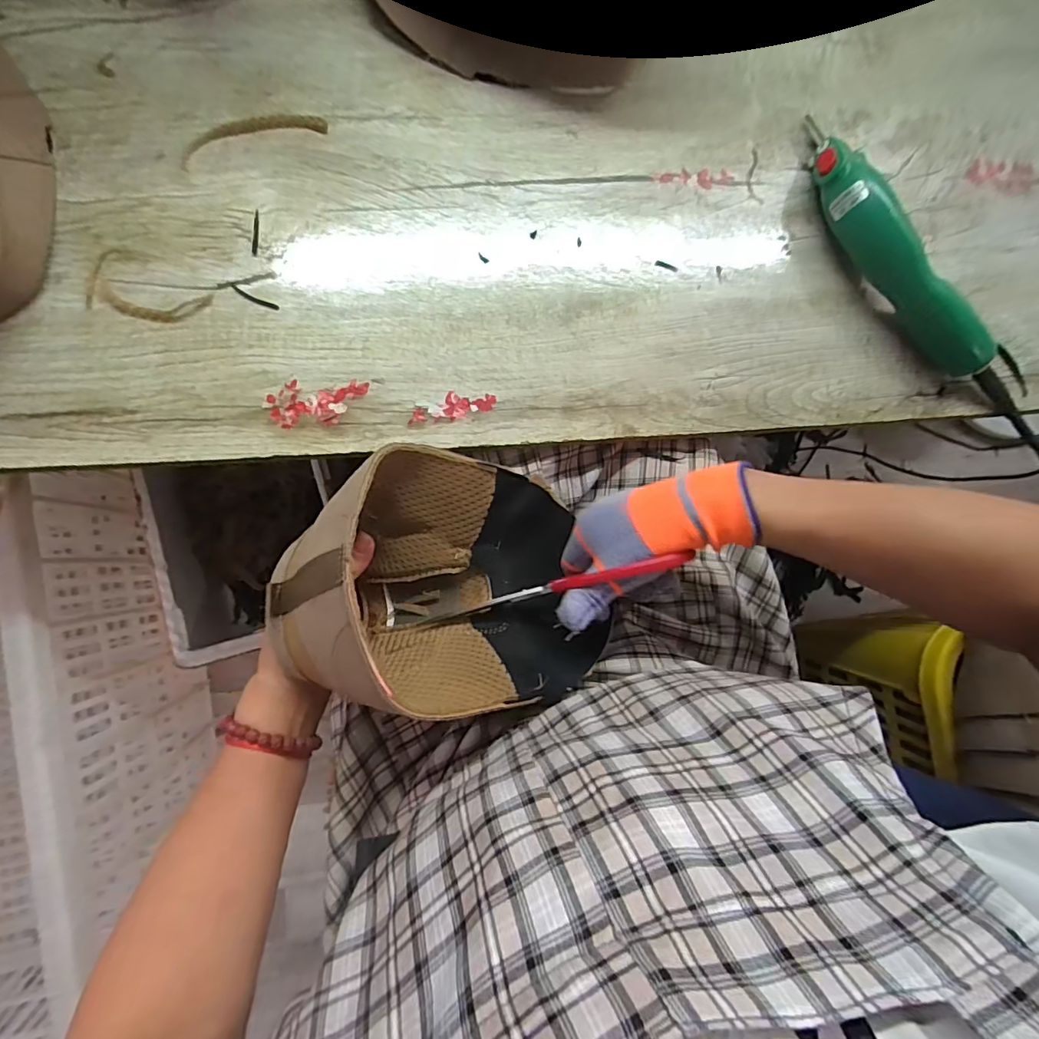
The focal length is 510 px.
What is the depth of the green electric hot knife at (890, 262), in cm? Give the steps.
Edges: (805, 119), (978, 373)
Real span parallel to the image plane ≈ 24.9 cm
Span in the image = √((978 - 805)² + (373 - 119)²) = 307 px
Distance from the camera = focal length · real span / span in the image = 510 · 24.9 / 307 = 41.4 cm
